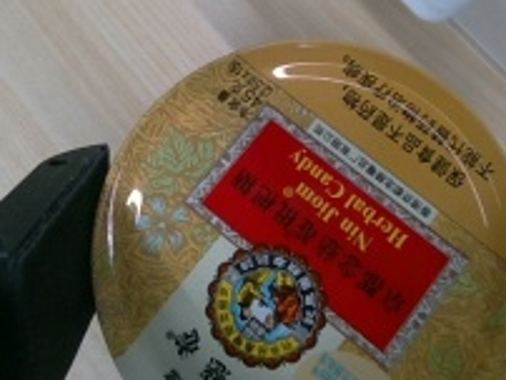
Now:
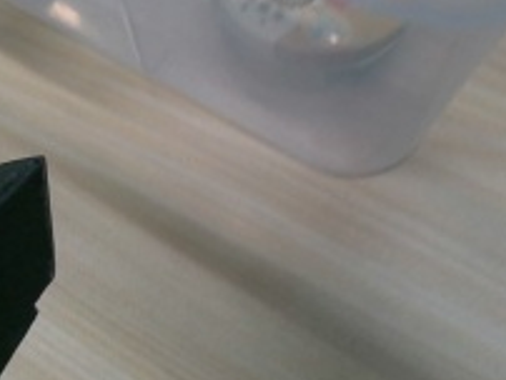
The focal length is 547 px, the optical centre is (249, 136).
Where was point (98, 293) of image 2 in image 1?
hidden
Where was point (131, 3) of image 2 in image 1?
out of view
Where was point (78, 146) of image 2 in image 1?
hidden
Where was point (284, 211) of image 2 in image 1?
out of view
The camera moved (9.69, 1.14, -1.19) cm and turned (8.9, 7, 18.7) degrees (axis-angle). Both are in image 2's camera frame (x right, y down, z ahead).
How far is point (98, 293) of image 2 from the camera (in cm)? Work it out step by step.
Same point in image 1: hidden, so can't triangulate
Estimated depth ≈ 16.2 cm
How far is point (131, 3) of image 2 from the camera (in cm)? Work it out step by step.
Same point in image 1: out of view, so can't triangulate
Estimated depth ≈ 20.8 cm
